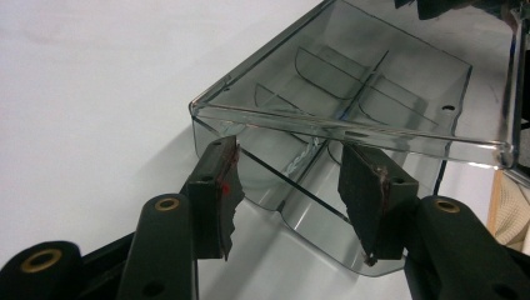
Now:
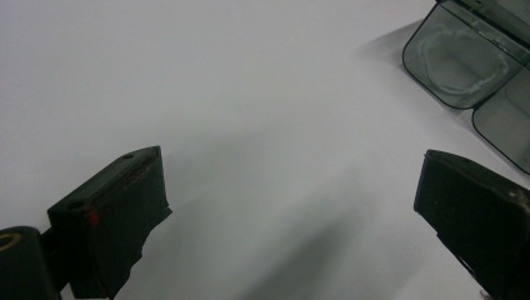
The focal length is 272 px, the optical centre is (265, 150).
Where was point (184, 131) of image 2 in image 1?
out of view
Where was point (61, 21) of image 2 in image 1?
out of view
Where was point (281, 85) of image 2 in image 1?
hidden
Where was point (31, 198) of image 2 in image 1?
out of view
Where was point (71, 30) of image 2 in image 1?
out of view
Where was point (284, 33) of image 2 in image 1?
[47, 174]
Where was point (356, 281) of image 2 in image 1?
out of view
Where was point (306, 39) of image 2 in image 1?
[79, 173]
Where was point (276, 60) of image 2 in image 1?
[27, 227]
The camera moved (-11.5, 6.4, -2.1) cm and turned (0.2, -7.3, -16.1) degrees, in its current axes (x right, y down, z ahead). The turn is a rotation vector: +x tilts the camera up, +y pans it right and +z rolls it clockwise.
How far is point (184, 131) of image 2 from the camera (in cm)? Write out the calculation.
Match in image 1: out of view, so can't triangulate
Depth by eye ≈ 13.1 cm
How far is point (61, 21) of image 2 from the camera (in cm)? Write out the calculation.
Match in image 1: out of view, so can't triangulate
Depth by eye ≈ 15.0 cm
